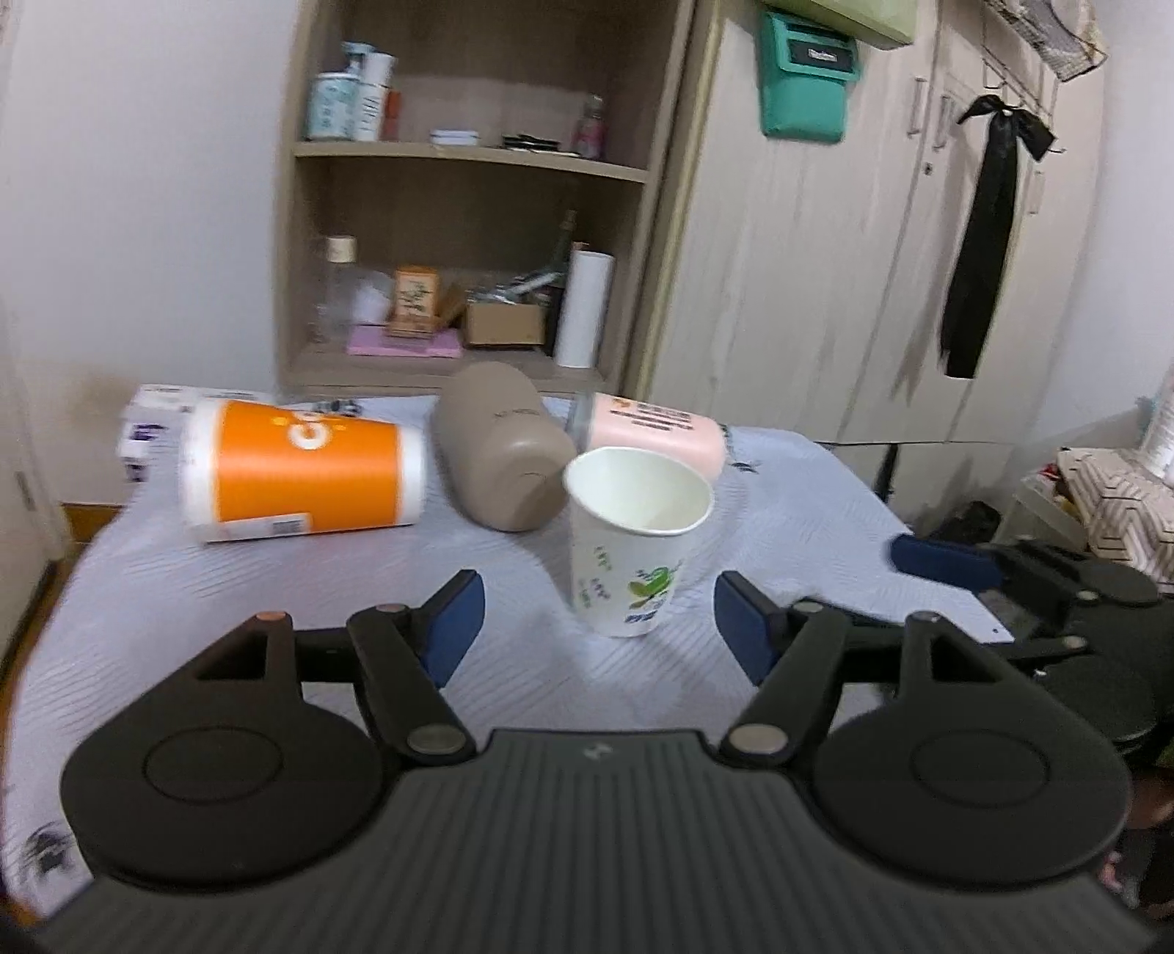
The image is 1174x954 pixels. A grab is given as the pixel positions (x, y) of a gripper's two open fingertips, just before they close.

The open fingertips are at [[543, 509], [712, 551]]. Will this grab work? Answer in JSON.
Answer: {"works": true}

